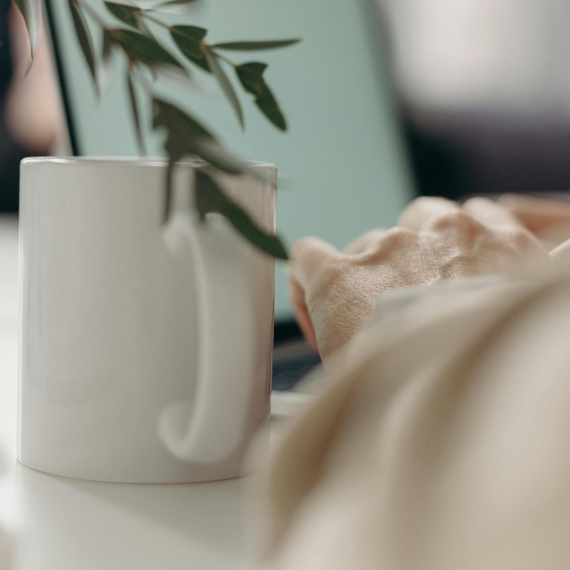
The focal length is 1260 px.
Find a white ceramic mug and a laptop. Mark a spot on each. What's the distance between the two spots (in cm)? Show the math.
White ceramic mug: at (139, 323), depth ≈ 38.6 cm
Laptop: at (305, 74), depth ≈ 75.9 cm
Difference across the image ≈ 12.0 cm
Depth difference = 75.9 − 38.6 = 37.3 cm
Total distance = √(difference across the image² + depth difference²) = √(12.0² + 37.3²) = 39.2 cm
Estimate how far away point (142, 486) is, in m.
0.389
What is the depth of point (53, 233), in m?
0.394
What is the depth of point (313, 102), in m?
0.750
